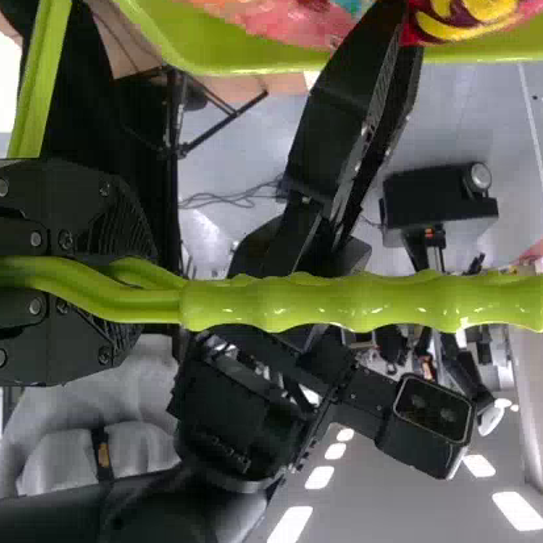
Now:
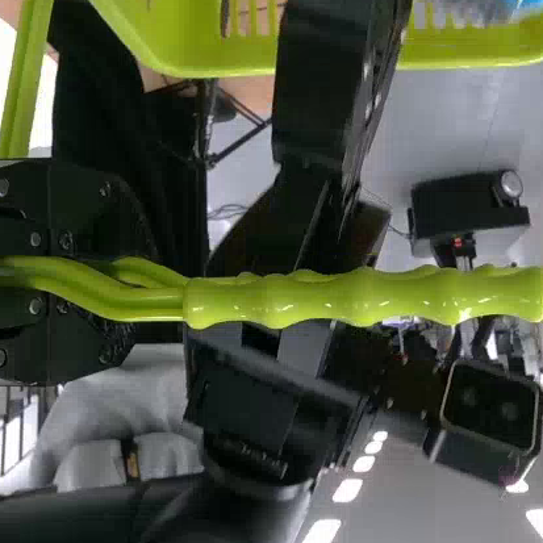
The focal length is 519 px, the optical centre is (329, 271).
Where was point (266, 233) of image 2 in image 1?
moved
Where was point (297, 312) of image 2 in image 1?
moved
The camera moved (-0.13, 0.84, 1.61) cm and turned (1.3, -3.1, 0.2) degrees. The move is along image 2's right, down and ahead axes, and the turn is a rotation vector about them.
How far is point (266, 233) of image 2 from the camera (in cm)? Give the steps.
In image 1: it moved, so can't triangulate
Depth ≈ 18.0 cm
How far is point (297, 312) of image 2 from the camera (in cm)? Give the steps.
In image 1: it moved, so can't triangulate
Depth ≈ 13.2 cm
